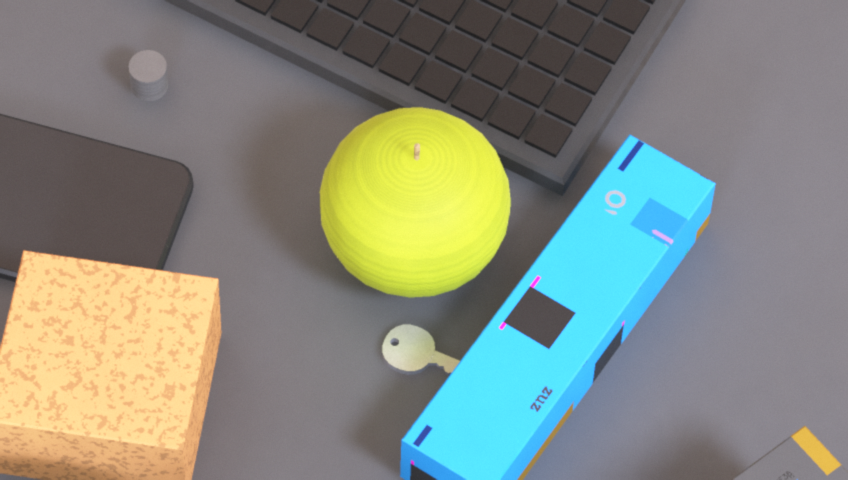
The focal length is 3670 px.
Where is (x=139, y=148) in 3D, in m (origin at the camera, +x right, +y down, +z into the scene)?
(-0.130, -0.042, 1.670)

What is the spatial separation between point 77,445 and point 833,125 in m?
0.386

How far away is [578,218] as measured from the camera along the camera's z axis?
5.292 ft

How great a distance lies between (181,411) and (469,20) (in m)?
0.254

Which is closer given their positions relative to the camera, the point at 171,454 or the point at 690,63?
the point at 171,454

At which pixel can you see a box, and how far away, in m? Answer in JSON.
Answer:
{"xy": [561, 321], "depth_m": 1.588}

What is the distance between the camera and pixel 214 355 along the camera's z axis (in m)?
1.609

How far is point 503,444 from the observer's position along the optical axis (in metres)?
1.558

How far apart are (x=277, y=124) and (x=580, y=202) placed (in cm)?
15.3

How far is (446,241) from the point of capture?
1.579 metres

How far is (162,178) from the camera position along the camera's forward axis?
1653 mm

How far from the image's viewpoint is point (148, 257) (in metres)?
1.633

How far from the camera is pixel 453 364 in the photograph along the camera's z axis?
1.616 metres

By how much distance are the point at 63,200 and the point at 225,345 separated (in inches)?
3.98

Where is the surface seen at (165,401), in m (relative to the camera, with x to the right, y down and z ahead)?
(-0.109, 0.068, 1.550)

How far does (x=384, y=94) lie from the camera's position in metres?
1.672

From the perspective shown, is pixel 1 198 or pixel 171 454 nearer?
pixel 171 454
